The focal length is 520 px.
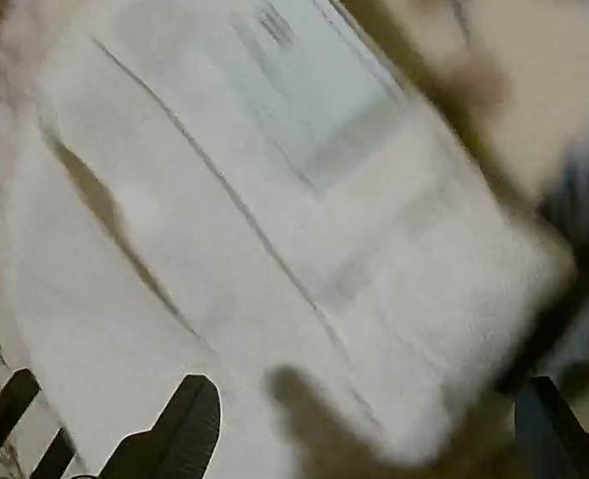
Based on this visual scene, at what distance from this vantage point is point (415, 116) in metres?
0.121

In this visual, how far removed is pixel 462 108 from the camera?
0.129 metres

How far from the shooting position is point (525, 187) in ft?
0.405

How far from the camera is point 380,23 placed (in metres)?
0.138

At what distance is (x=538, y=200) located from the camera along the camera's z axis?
122 millimetres
